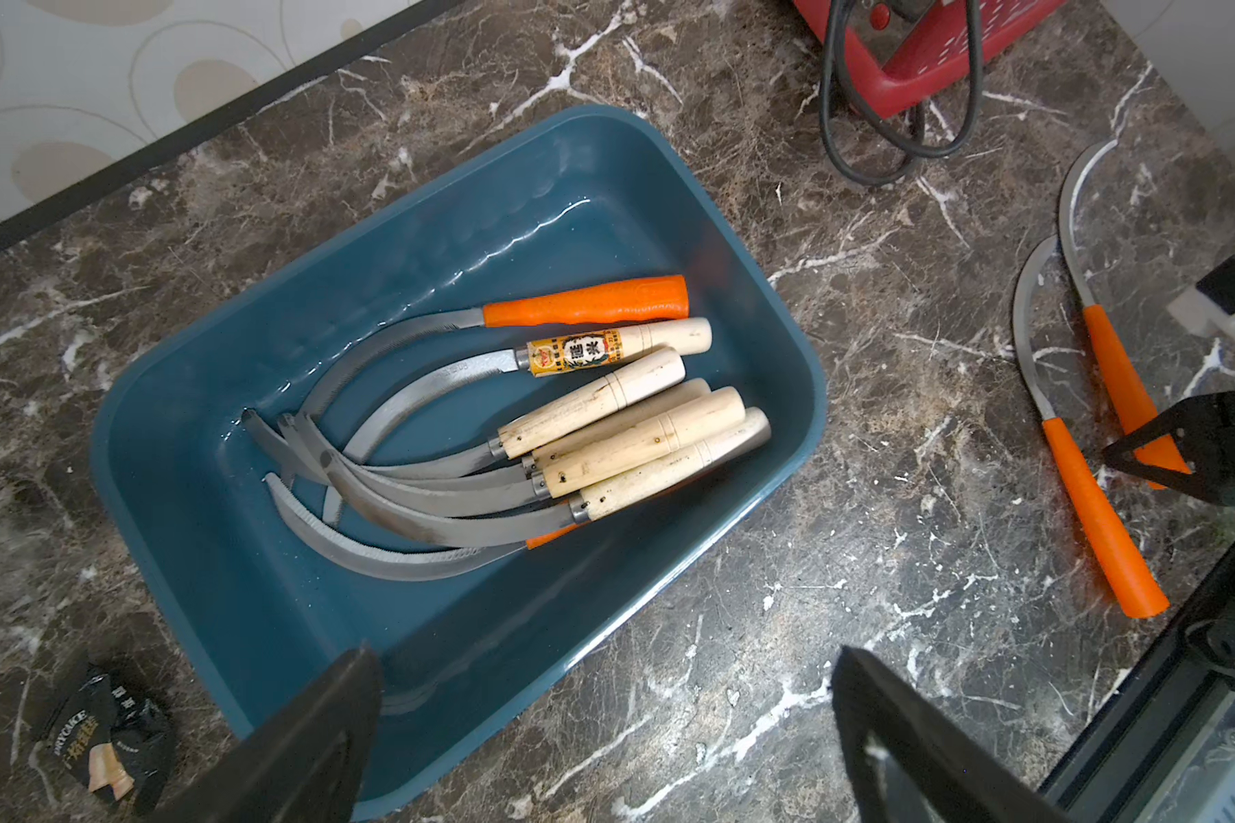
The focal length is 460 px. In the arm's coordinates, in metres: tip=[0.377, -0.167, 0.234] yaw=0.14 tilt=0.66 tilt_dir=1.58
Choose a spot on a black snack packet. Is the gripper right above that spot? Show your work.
Black snack packet: at (108, 741)
Where the gripper would land: (574, 556)
Offset right in the image ~ -0.254 m
Offset up in the image ~ -0.086 m
Image right, in the arm's axes = (cos(yaw), sin(yaw)) = (cos(0.14), sin(0.14)) = (0.990, 0.140)
Image up, in the arm's axes = (-sin(yaw), cos(yaw)) = (-0.140, 0.990)
Move = offset right * image right + offset up * image up = -0.254 * (0.990, 0.140) + (-0.086) * (-0.140, 0.990) = (-0.239, -0.121) m
Goal = tip + move = (0.377, -0.167) + (-0.239, -0.121) = (0.138, -0.288) m
Length of the move = sqrt((-0.239)**2 + (-0.121)**2) = 0.268 m
Lined up (within 0.02 m)? 0.268 >= 0.02, so no
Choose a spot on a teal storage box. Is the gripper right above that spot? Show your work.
Teal storage box: at (241, 605)
Where the gripper would land: (574, 556)
Offset right in the image ~ -0.181 m
Offset up in the image ~ -0.019 m
Image right, in the arm's axes = (cos(yaw), sin(yaw)) = (cos(0.14), sin(0.14)) = (0.990, 0.140)
Image up, in the arm's axes = (-sin(yaw), cos(yaw)) = (-0.140, 0.990)
Move = offset right * image right + offset up * image up = -0.181 * (0.990, 0.140) + (-0.019) * (-0.140, 0.990) = (-0.177, -0.044) m
Goal = tip + move = (0.377, -0.167) + (-0.177, -0.044) = (0.200, -0.211) m
Length of the move = sqrt((-0.177)**2 + (-0.044)**2) = 0.182 m
Lined up (within 0.02 m)? 0.182 >= 0.02, so no
